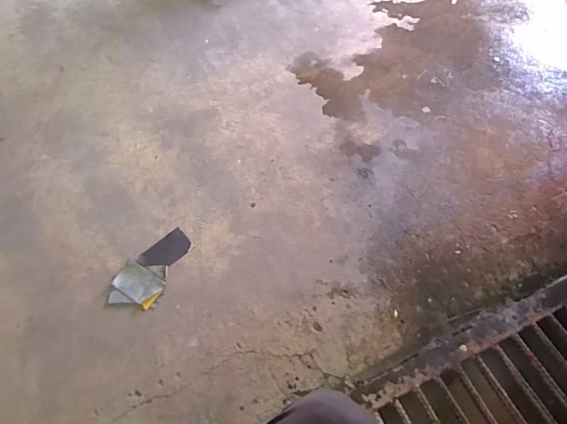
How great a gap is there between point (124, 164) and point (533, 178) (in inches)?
42.69

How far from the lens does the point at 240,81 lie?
4.113 feet

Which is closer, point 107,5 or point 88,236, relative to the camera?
point 88,236

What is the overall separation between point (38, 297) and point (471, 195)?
1.094 m

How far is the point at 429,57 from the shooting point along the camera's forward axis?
125.8 cm

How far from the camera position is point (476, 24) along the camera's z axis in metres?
1.324

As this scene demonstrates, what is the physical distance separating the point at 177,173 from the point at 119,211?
18.2cm

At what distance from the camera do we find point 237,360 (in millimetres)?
854

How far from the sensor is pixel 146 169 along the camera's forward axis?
111.1cm

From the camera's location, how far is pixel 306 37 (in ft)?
4.411

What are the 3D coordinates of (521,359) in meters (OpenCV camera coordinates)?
(0.496, 0.308, 0.833)

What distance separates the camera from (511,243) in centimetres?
93.7

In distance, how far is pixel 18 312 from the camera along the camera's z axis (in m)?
0.964

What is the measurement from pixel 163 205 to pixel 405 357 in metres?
0.687

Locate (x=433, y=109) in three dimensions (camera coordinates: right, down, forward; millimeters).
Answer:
(429, -292, 1140)

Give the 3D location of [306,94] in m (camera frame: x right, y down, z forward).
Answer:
(0.069, -0.356, 1.203)

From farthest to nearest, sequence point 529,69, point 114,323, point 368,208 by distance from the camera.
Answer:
point 529,69, point 368,208, point 114,323

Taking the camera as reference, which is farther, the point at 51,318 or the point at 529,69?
the point at 529,69

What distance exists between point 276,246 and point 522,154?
0.692 m

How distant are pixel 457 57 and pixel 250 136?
0.702 m

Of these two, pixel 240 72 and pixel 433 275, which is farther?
pixel 240 72

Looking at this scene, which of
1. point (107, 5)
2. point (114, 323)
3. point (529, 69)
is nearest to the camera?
point (114, 323)

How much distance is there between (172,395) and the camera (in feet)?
2.722
